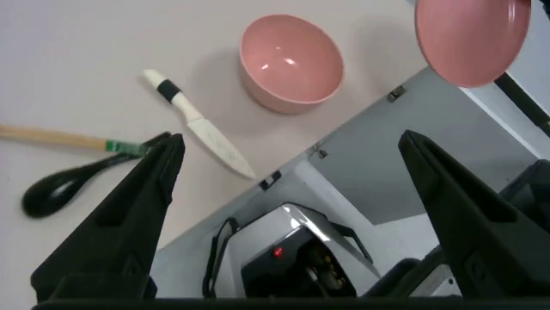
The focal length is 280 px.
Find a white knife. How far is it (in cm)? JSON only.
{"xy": [215, 140], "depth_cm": 36.8}
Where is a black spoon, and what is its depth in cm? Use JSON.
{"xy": [52, 192], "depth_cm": 28.8}
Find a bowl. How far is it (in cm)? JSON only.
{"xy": [290, 57], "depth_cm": 43.3}
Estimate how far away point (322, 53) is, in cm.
41.1
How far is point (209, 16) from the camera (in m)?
0.46
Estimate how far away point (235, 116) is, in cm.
40.0
